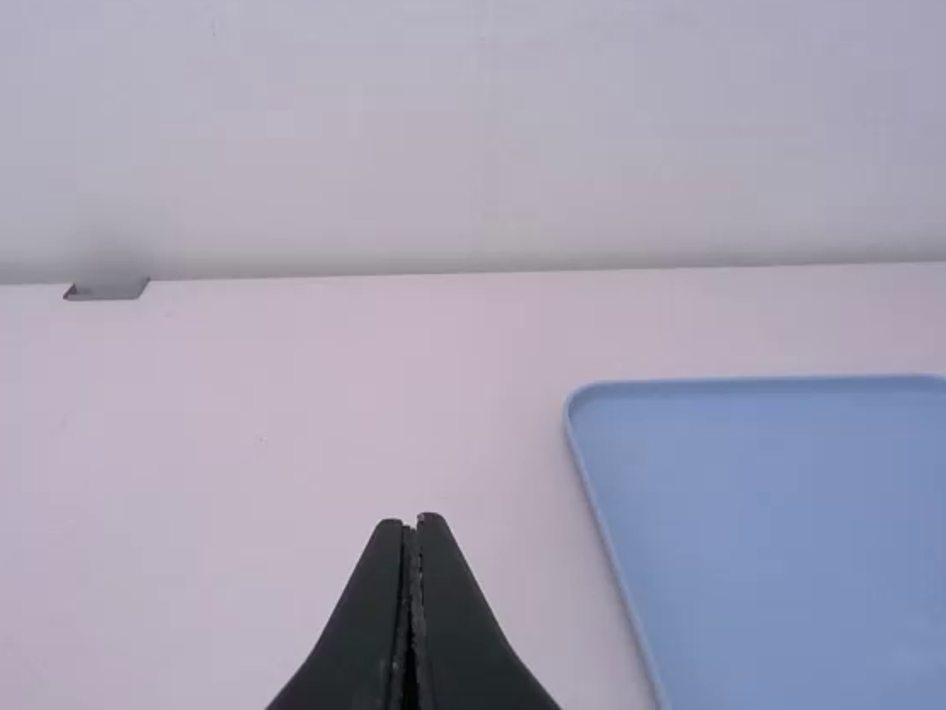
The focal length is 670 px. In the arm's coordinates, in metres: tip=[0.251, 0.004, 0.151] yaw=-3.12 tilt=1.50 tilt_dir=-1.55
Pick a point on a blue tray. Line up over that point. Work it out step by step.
Blue tray: pixel (771, 513)
Spot straight below the gripper: below the picture
Offset right in the picture ≈ 0.187 m
Offset up in the picture ≈ 0.183 m
Picture right, in the arm's axes = (cos(yaw), sin(yaw)) = (cos(-3.12), sin(-3.12)) = (-1.000, -0.022)
Picture up, in the arm's axes = (-sin(yaw), cos(yaw)) = (0.022, -1.000)
Move = offset right · picture right + offset up · picture up = 0.187 · (-1.000, -0.022) + 0.183 · (0.022, -1.000) = (-0.183, -0.187) m
New position = tip + move = (0.251, 0.004) + (-0.183, -0.187) = (0.068, -0.183) m
Length of the move = √((-0.183)² + (-0.187)²) = 0.262 m
Lined up before moving (within 0.02 m)? 0.262 ≥ 0.02, so no
